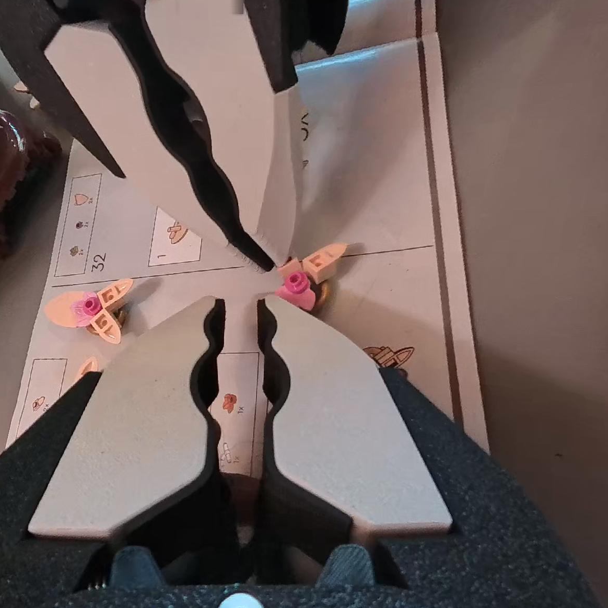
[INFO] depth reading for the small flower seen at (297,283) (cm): 14.4
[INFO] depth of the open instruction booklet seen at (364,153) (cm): 17.4
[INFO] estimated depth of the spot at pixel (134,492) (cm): 6.3
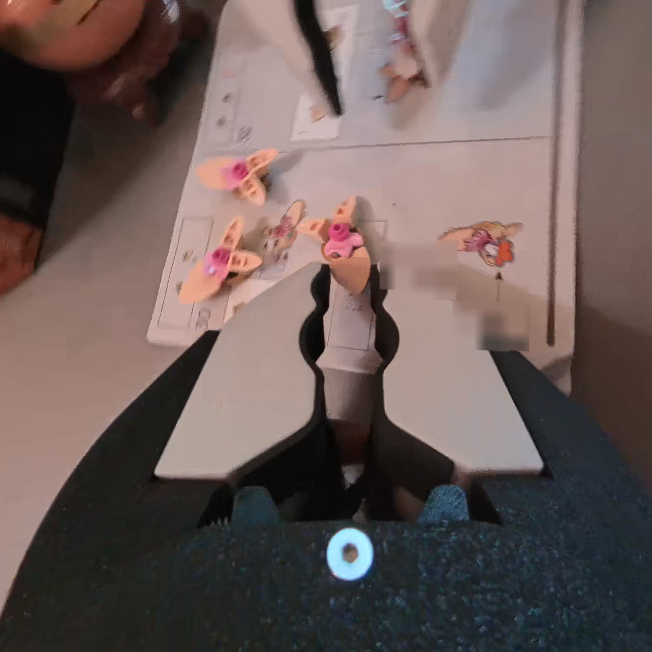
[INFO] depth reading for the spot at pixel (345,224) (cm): 14.3
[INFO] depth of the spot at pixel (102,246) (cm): 20.7
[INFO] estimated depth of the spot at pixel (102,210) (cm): 21.2
